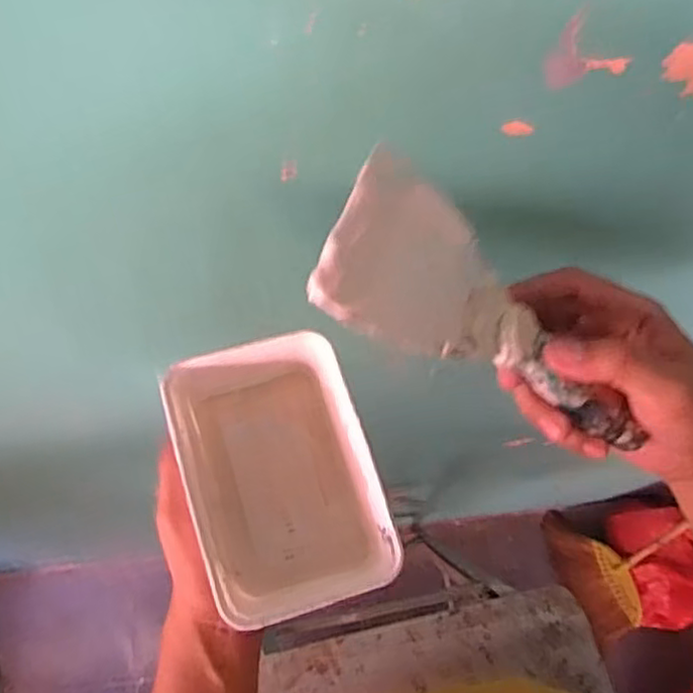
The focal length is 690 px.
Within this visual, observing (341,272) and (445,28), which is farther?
(445,28)

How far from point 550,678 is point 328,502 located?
13.33 inches

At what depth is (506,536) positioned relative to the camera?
1952mm

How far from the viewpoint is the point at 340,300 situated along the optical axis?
278mm

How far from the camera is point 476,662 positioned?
0.647 meters

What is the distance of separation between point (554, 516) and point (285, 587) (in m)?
1.648

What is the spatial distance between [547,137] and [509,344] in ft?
0.784

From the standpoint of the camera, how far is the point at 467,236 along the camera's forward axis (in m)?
0.334

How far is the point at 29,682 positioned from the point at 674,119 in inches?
76.51

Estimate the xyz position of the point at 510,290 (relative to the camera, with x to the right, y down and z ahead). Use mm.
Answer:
(80, -27, 337)

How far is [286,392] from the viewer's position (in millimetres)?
491

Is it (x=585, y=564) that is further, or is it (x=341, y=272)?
(x=585, y=564)

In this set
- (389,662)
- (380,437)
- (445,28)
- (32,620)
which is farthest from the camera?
(32,620)

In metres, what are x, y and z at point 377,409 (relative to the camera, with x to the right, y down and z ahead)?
(0.069, 0.139, 1.533)

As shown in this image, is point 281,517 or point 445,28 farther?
point 281,517

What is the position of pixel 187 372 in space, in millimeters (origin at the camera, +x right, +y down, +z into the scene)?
(-104, 17, 449)

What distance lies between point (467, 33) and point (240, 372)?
0.256 metres

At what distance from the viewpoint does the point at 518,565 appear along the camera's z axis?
1936mm

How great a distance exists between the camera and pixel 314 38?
397mm

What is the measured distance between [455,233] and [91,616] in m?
1.853

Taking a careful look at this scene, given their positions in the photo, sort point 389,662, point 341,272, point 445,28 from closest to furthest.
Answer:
point 341,272
point 445,28
point 389,662

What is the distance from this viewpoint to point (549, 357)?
32.5cm

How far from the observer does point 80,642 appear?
1.831 meters
